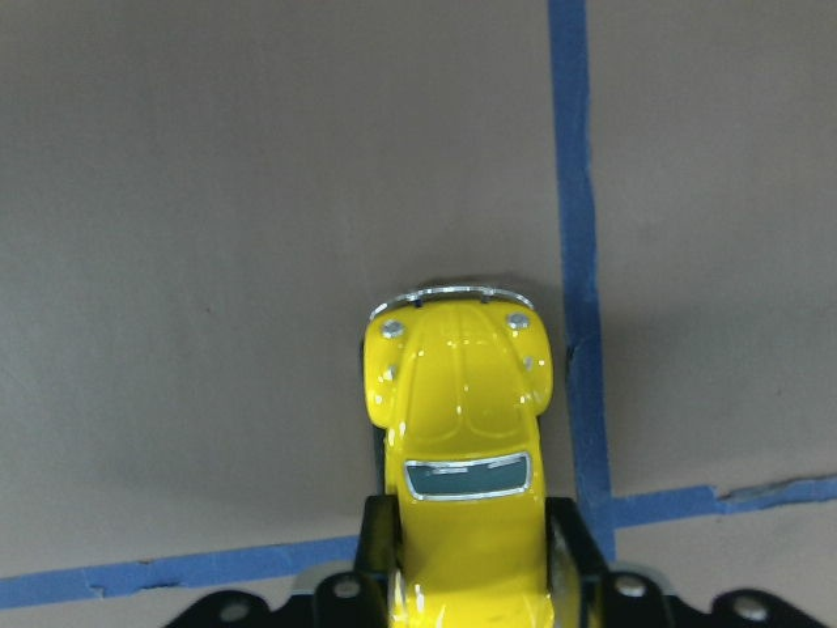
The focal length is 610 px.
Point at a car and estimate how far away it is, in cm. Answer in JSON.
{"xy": [458, 356], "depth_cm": 15.0}
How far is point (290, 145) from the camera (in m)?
0.16
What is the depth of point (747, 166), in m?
0.17
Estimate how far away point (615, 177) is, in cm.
16.6
